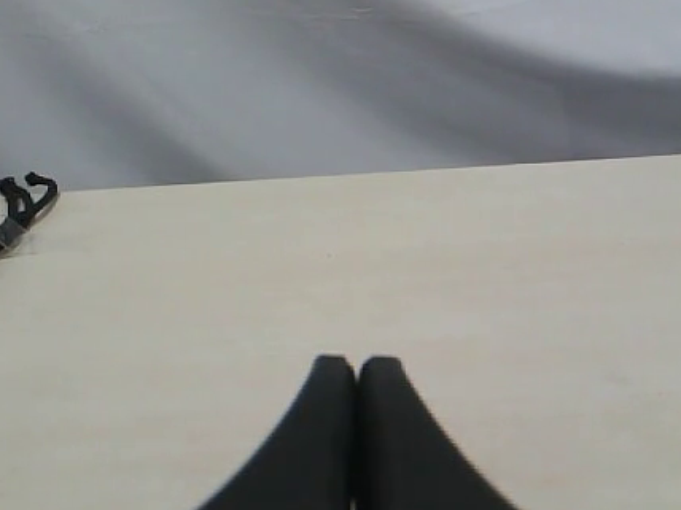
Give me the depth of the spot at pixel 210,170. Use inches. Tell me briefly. Maybe 32.5 inches.
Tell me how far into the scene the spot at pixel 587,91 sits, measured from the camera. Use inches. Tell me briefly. Maybe 30.6 inches.
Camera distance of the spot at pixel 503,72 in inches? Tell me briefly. About 30.3 inches.
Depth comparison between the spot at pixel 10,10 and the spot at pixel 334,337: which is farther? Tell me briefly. Probably the spot at pixel 10,10.
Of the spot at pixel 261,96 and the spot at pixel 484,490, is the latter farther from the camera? no
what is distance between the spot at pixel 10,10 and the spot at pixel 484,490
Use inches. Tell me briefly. approx 30.8 inches
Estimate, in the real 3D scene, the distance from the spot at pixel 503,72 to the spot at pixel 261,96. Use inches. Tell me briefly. ~9.5 inches
